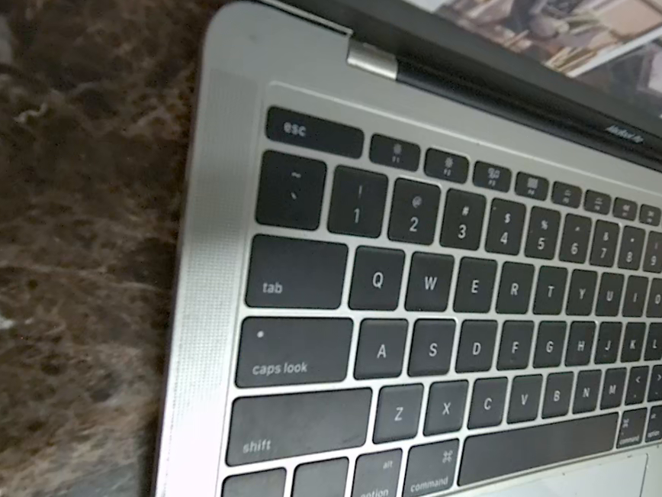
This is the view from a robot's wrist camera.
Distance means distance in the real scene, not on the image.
- Distance from the spot at pixel x=219, y=106 to the spot at pixel x=34, y=17?
- about 3.6 centimeters
- So how far away from us is the spot at pixel x=34, y=17 in this picture?
- about 10.5 centimeters
- How far into the scene is the spot at pixel x=566, y=45, counting from the camera?
- about 12.4 centimeters
- What is the depth value of the spot at pixel x=219, y=106?
- about 11.3 centimeters
